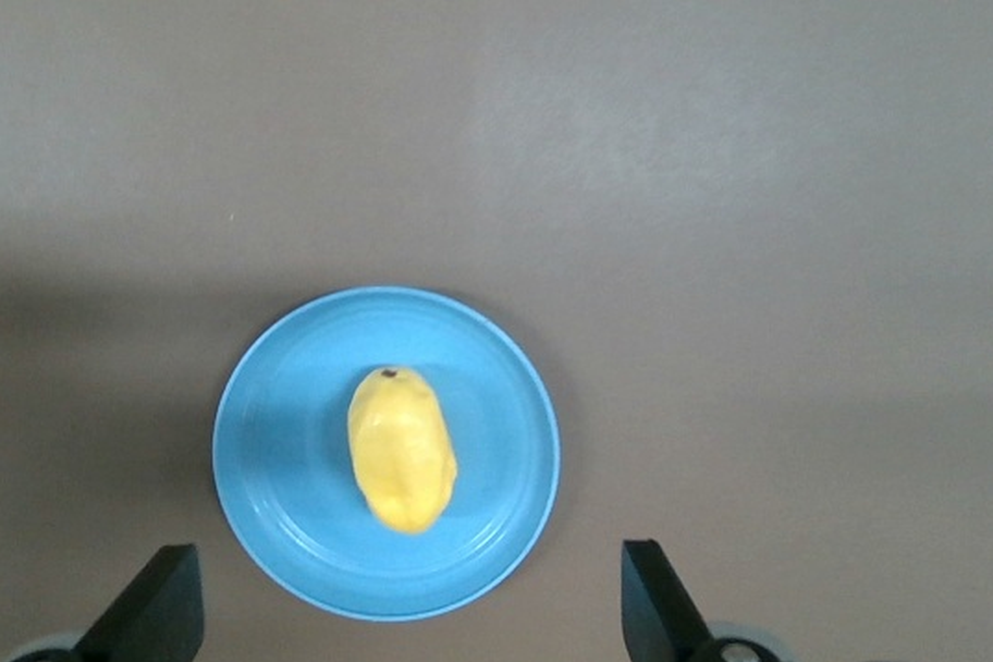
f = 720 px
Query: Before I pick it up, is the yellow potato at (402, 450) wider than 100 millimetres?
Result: No
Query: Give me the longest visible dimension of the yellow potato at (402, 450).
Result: 86 millimetres
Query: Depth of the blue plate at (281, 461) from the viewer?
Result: 423 millimetres
